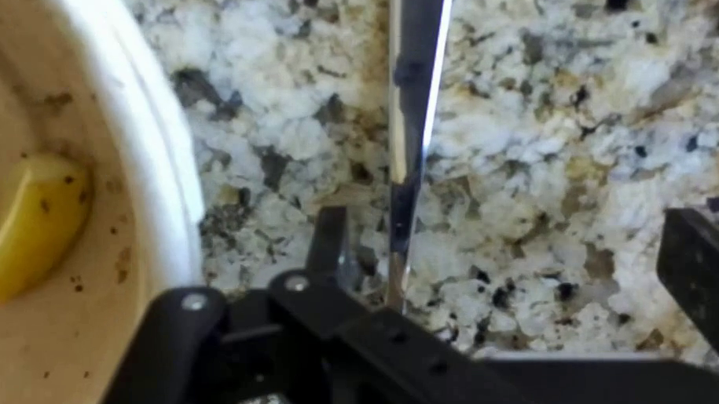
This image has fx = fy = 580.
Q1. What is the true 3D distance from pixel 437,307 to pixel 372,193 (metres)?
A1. 0.04 m

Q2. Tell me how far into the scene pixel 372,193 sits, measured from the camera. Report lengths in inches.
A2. 7 in

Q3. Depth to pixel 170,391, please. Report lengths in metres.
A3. 0.09 m

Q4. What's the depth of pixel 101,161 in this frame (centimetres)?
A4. 16 cm

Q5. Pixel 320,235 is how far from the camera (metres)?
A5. 0.14 m

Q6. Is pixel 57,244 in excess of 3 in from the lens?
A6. yes

